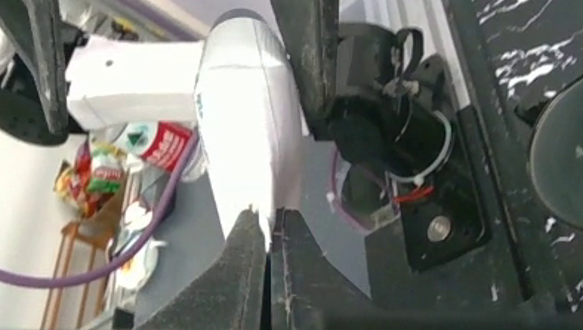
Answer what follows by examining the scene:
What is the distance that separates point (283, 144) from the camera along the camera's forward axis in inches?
6.39

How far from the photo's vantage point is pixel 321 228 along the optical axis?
0.606 m

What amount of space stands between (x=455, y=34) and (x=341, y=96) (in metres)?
0.203

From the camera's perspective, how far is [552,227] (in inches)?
16.89

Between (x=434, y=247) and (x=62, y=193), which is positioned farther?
(x=62, y=193)

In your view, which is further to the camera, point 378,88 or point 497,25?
point 497,25

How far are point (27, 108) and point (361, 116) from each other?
0.855ft

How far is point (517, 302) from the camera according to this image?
428 millimetres

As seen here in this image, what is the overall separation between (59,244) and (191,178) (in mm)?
1893

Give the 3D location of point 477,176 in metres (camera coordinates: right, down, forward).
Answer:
(0.142, 0.009, 0.495)

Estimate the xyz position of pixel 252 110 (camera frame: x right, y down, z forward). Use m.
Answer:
(-0.010, -0.015, 0.169)

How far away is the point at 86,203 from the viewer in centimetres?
254.0

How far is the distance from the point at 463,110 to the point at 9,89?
14.29 inches

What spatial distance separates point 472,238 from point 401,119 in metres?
0.100

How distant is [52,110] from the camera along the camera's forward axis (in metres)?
0.189

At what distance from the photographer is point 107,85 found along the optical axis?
0.498 metres

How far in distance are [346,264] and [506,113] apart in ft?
0.601

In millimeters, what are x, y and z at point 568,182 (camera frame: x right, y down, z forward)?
(141, 9, 329)

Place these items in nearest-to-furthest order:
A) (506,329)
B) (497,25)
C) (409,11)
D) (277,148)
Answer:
(506,329) → (277,148) → (497,25) → (409,11)

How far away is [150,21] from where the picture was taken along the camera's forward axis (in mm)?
789

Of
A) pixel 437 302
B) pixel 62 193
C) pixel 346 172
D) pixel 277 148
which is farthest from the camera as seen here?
pixel 62 193

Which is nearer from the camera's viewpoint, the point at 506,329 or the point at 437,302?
the point at 506,329

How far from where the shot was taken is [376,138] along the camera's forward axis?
1.516ft
